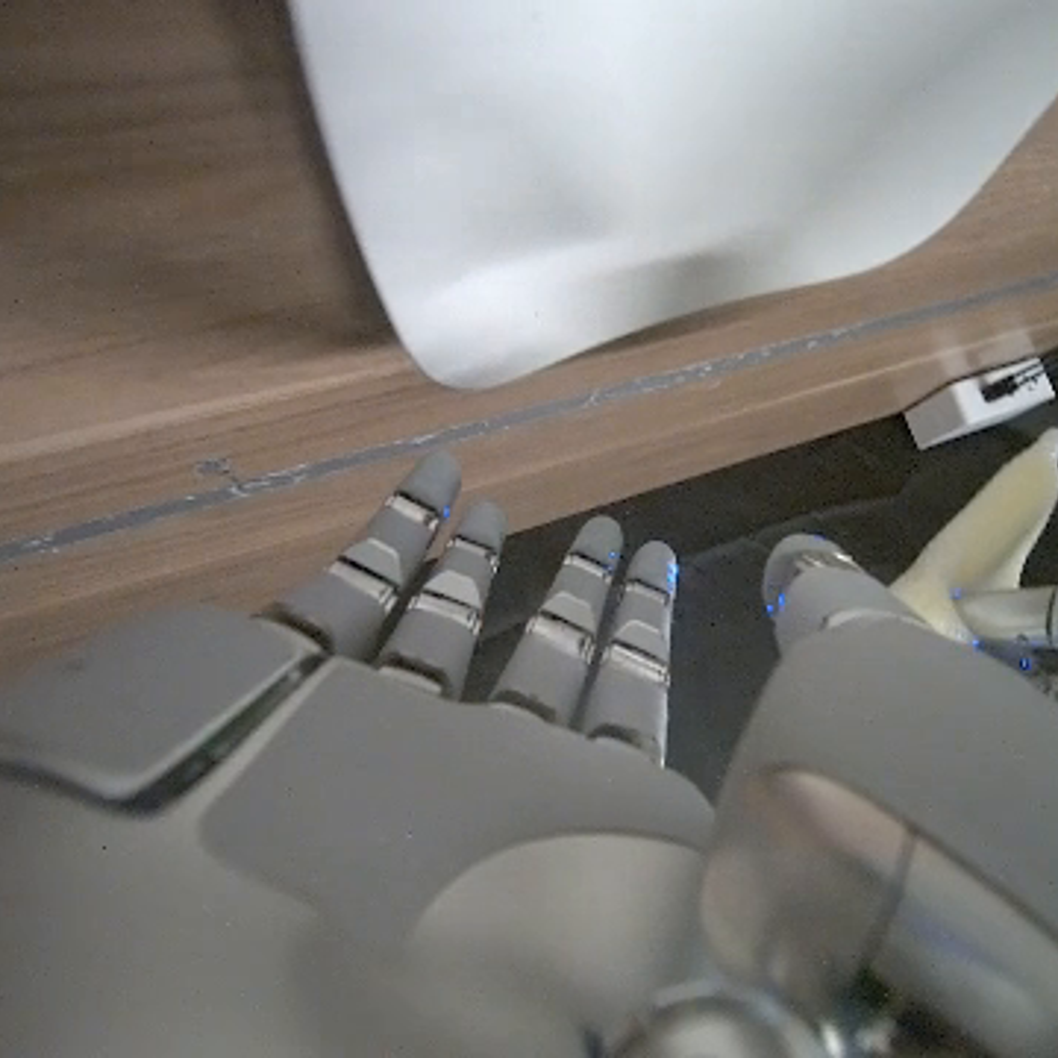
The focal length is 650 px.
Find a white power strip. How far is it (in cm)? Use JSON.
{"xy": [956, 412], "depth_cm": 70.1}
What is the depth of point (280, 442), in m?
0.274
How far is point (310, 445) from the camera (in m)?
0.286
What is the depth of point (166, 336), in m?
0.188
